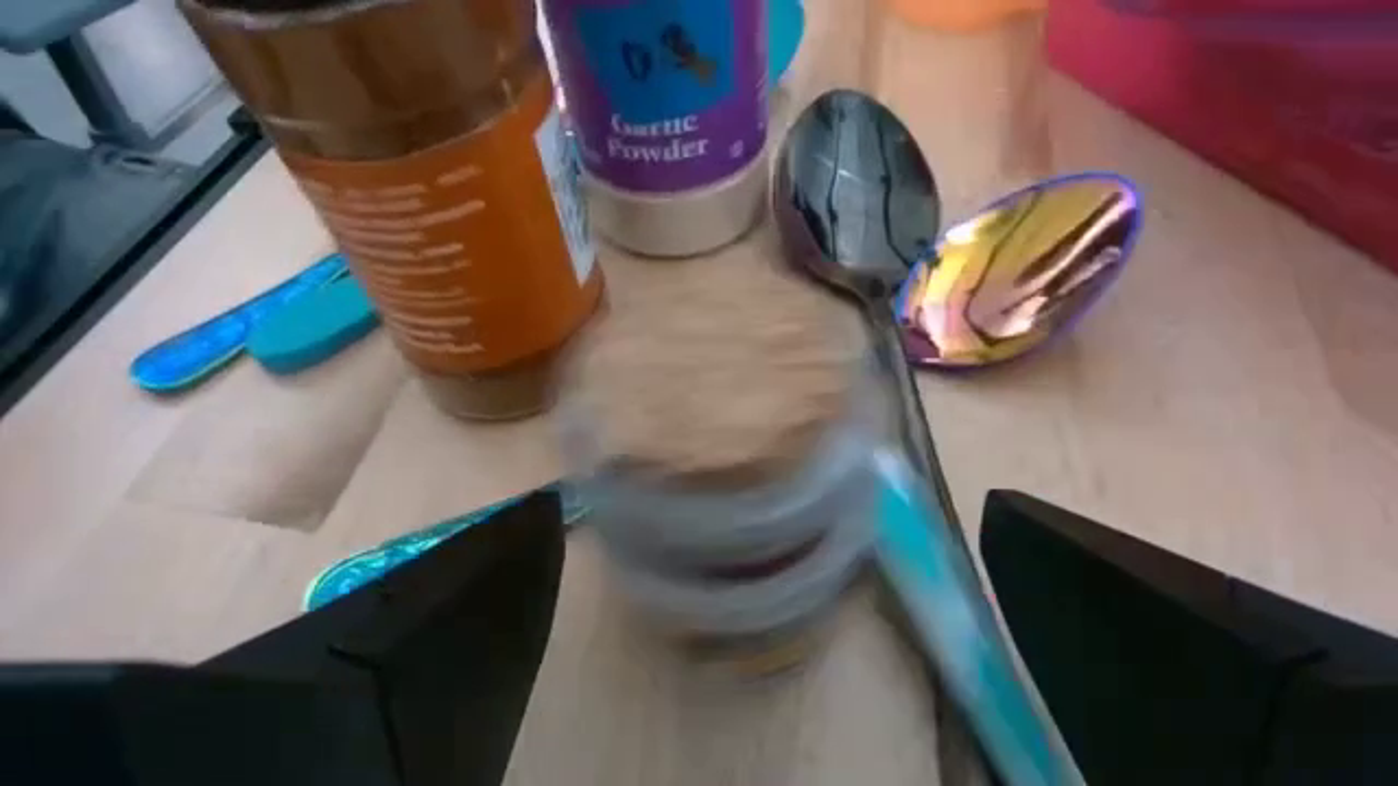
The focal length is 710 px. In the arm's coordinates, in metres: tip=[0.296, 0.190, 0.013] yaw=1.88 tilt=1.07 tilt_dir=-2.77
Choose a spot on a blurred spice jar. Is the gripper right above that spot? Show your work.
Blurred spice jar: at (721, 503)
Spot straight below the gripper: (771, 514)
Error right in the image ≈ -0.006 m
Error up in the image ≈ -0.006 m
Image right, in the arm's axes = (cos(yaw), sin(yaw)) = (cos(1.88), sin(1.88)) = (-0.304, 0.953)
Image up, in the arm's axes = (-sin(yaw), cos(yaw)) = (-0.953, -0.304)
Move = error right × image right + error up × image up = -0.006 × (-0.304, 0.953) + (-0.006) × (-0.953, -0.304) = (0.008, -0.004) m
Target = tip + move = (0.296, 0.190) + (0.008, -0.004) = (0.304, 0.186) m
Length of the move = √(0.008² + (-0.004)²) = 0.009 m
Lined up (within 0.02 m)? 0.009 < 0.02, so yes
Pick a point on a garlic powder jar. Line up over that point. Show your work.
Garlic powder jar: at (656, 110)
Spot straight below the gripper: (771, 514)
Error right in the image ≈ -0.017 m
Error up in the image ≈ 0.079 m
Image right, in the arm's axes = (cos(yaw), sin(yaw)) = (cos(1.88), sin(1.88)) = (-0.304, 0.953)
Image up, in the arm's axes = (-sin(yaw), cos(yaw)) = (-0.953, -0.304)
Move = error right × image right + error up × image up = -0.017 × (-0.304, 0.953) + 0.079 × (-0.953, -0.304) = (-0.070, -0.040) m
Target = tip + move = (0.296, 0.190) + (-0.070, -0.040) = (0.226, 0.150) m
Length of the move = √((-0.070)² + (-0.040)²) = 0.081 m
Lined up before moving (within 0.02 m)? 0.081 ≥ 0.02, so no
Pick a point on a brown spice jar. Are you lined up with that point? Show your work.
Brown spice jar: at (416, 199)
Spot straight below the gripper: (771, 514)
Error right in the image ≈ -0.048 m
Error up in the image ≈ 0.033 m
Image right, in the arm's axes = (cos(yaw), sin(yaw)) = (cos(1.88), sin(1.88)) = (-0.304, 0.953)
Image up, in the arm's axes = (-sin(yaw), cos(yaw)) = (-0.953, -0.304)
Move = error right × image right + error up × image up = -0.048 × (-0.304, 0.953) + 0.033 × (-0.953, -0.304) = (-0.017, -0.056) m
Target = tip + move = (0.296, 0.190) + (-0.017, -0.056) = (0.279, 0.134) m
Length of the move = √((-0.017)² + (-0.056)²) = 0.059 m
Lined up (within 0.02 m)? 0.059 ≥ 0.02, so no
